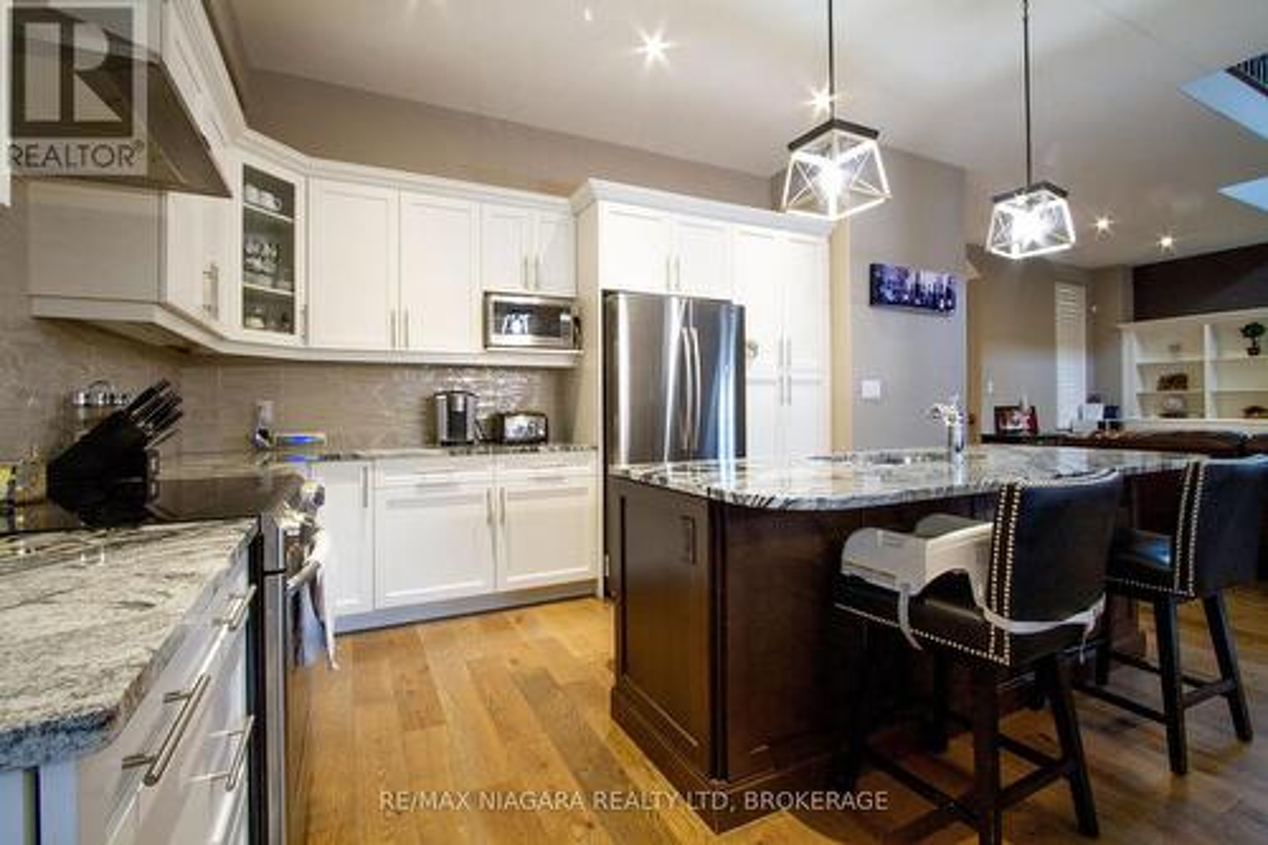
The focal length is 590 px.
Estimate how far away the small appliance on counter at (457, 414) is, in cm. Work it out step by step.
Edge pixels: (454, 389), (454, 445)
Real size ~ 31.7 cm
Apparent size = 445 - 389 = 56 px
Depth = focal length * real size / apparent size = 590 * 31.7 / 56 = 334.0 cm
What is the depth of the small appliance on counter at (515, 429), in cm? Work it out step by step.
Edge pixels: (489, 428), (549, 427)
Real size ~ 35.6 cm
Apparent size = sqrt((549 - 489)**2 + (428 - 427)**2) = 60 px
Depth = focal length * real size / apparent size = 590 * 35.6 / 60 = 350.1 cm
